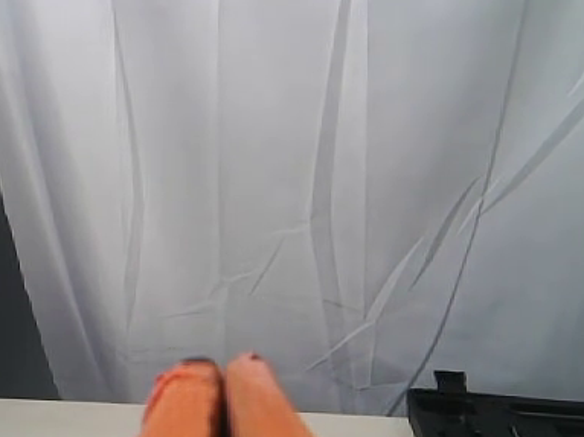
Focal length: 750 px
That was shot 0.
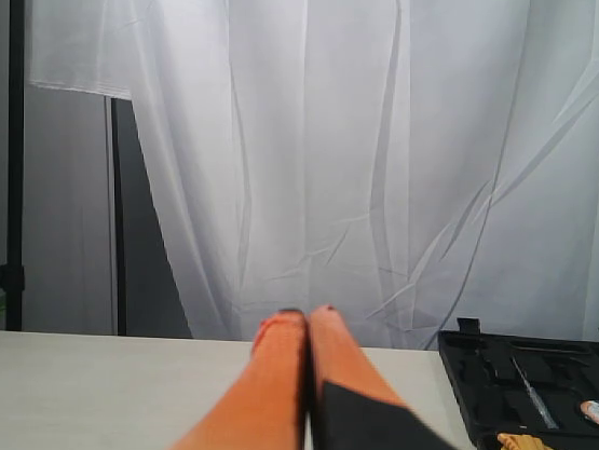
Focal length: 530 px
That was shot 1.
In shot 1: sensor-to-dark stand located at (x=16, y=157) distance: 741 millimeters.
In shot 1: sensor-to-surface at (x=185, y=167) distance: 712 millimeters.
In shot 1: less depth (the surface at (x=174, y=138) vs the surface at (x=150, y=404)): The surface at (x=150, y=404).
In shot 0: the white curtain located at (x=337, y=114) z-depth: 683 millimeters.
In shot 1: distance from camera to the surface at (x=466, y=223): 695 millimeters.
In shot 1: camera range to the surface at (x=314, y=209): 709 millimeters.
